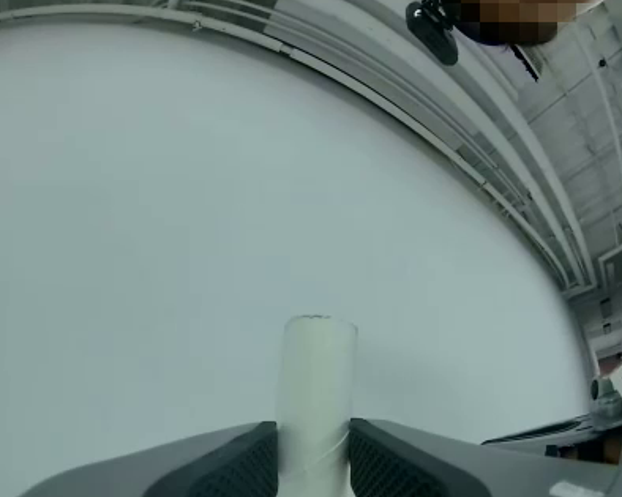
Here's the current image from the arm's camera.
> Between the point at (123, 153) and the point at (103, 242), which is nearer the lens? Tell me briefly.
The point at (103, 242) is closer.
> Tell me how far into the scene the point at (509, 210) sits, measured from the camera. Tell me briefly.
I'd say 153.9 centimeters.
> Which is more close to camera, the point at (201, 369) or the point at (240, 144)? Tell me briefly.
Closer: the point at (201, 369)
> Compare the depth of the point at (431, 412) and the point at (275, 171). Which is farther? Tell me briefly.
The point at (275, 171), it's more distant.
